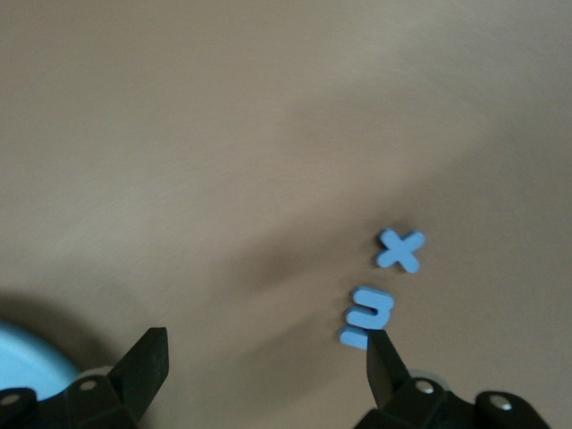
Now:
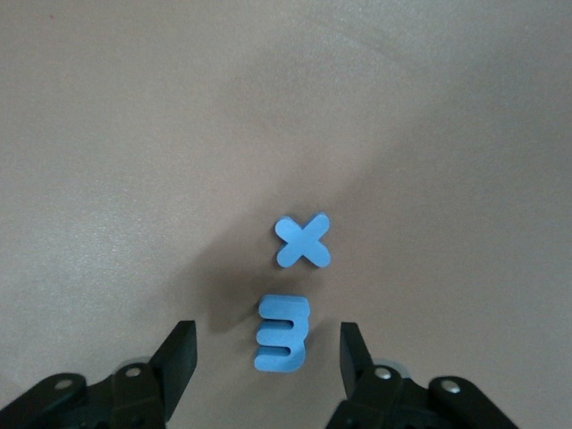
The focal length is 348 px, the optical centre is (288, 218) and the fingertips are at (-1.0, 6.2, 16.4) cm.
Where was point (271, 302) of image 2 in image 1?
[364, 292]
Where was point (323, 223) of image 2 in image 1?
[419, 239]
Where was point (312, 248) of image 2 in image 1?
[406, 256]
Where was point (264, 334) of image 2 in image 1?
[353, 316]
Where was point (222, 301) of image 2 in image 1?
[322, 284]
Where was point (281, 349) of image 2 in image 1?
[363, 330]
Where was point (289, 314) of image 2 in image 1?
[376, 304]
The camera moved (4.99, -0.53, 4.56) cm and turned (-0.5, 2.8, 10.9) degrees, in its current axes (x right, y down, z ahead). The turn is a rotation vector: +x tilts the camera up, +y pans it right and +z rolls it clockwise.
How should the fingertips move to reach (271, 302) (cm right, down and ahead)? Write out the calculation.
In image 1: (364, 292)
Lens distortion: small
With the camera's turn undone = (364, 292) rotated by (0.5, -2.8, -10.9) degrees = (358, 274)
Shift in x = 358 - 271 = 87 px
Pixels from centre = 358 - 288 = 70 px
Depth = (focal length * move right - pixels from centre * move ahead) / shift = (348 * 4.99 - 70 * 4.56) / 87 = (1736.52 - 319.2) / 87 = 1417.32 / 87 = 16.3 cm
Right of the camera = (x - centre x) * depth / focal length = (271 - 288) * 16.3 / 348 = -0.8 cm
Down from the camera = (y - centre y) * depth / focal length = (302 - 218) * 16.3 / 348 = 3.9 cm
From the fingertips = (right, down, depth) - fingertips = (-0.8, 3.9, 16.3) - (-1.0, 6.2, 16.4) = (0.2, -2.3, -0.1) cm
Between the fingers? no
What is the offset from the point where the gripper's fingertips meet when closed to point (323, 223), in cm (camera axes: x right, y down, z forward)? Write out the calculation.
In image 1: (419, 239)
Lens distortion: small
With the camera's turn undone = (419, 239) rotated by (0.5, -2.8, -10.9) degrees = (401, 213)
Shift in x = 401 - 323 = 78 px
Pixels from centre = 401 - 288 = 113 px
Depth = (focal length * move right - pixels from centre * move ahead) / shift = (348 * 4.99 - 113 * 4.56) / 78 = (1736.52 - 515.28) / 78 = 1221.24 / 78 = 15.7 cm
Right of the camera = (x - centre x) * depth / focal length = (323 - 288) * 15.7 / 348 = 1.6 cm
Down from the camera = (y - centre y) * depth / focal length = (223 - 218) * 15.7 / 348 = 0.2 cm
From the fingertips = (right, down, depth) - fingertips = (1.6, 0.2, 15.7) - (-1.0, 6.2, 16.4) = (2.6, -6.0, -0.7) cm
Between the fingers? no
